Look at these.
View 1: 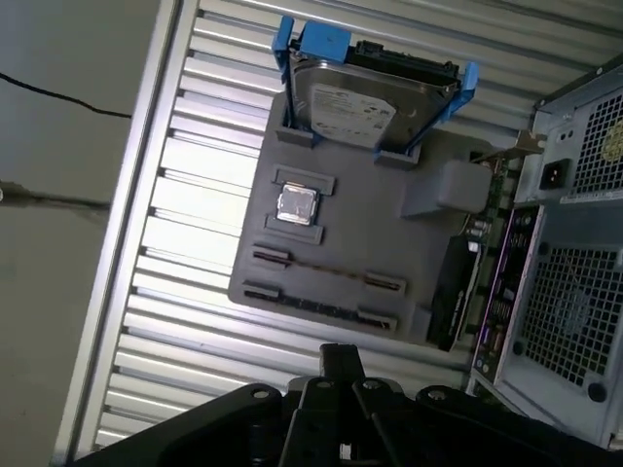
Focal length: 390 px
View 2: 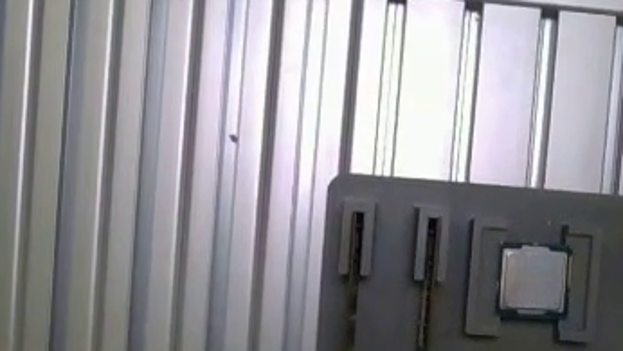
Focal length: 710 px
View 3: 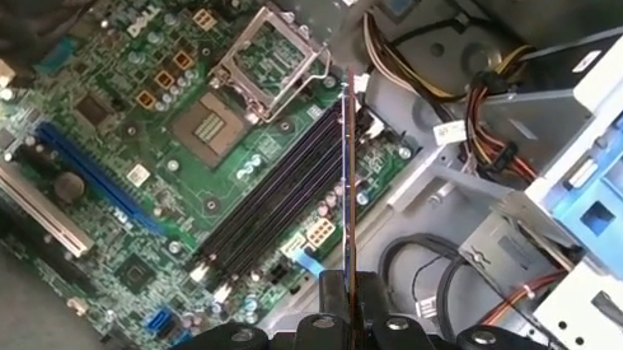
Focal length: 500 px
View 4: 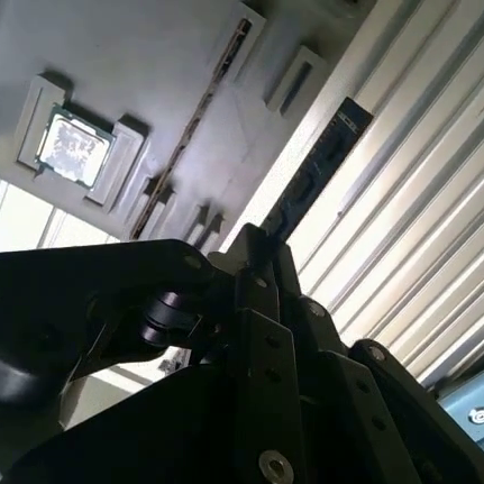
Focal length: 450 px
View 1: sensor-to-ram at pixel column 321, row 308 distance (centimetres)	36.3
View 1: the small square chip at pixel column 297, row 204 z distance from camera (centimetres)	35.2
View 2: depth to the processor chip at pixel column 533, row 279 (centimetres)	34.9
